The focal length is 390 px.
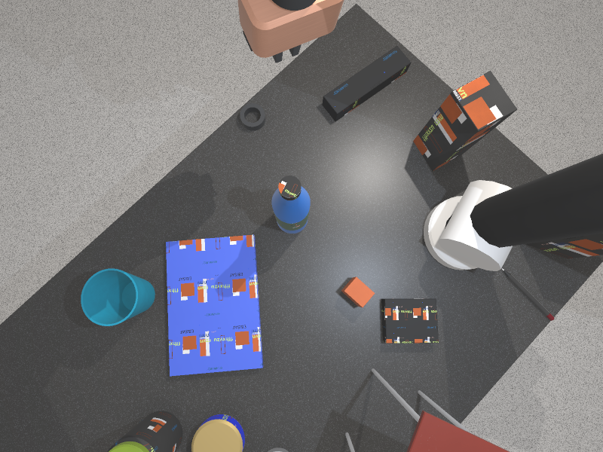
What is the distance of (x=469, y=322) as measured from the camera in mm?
712

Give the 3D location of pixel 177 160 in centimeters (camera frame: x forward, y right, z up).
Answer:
(161.0, -51.3, 27.3)

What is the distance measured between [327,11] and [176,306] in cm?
53.6

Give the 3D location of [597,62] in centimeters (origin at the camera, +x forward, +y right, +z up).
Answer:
(170.0, 129.1, 71.2)

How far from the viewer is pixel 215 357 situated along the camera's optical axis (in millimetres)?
682

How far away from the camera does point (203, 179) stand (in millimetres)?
749

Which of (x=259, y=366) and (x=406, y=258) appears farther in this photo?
(x=406, y=258)

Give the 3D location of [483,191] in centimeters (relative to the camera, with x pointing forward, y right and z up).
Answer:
(61.1, 28.6, 5.4)

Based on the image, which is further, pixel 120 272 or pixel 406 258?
pixel 406 258

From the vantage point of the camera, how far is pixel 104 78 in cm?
166.4

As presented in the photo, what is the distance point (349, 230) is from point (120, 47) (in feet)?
4.960

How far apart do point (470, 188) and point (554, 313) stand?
30.1 cm

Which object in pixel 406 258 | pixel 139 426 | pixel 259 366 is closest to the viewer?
pixel 139 426

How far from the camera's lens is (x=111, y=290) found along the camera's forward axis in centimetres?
67.4

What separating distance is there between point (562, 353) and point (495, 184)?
1270 millimetres

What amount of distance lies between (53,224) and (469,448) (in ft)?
5.459

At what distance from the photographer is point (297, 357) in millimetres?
699

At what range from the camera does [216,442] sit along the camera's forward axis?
0.642m

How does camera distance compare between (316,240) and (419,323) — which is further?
(316,240)

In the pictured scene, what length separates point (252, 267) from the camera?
70.7 cm

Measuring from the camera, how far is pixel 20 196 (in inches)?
62.16

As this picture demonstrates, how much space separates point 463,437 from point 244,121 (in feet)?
2.003

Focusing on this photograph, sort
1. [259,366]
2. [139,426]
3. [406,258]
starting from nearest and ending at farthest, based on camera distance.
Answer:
[139,426] < [259,366] < [406,258]
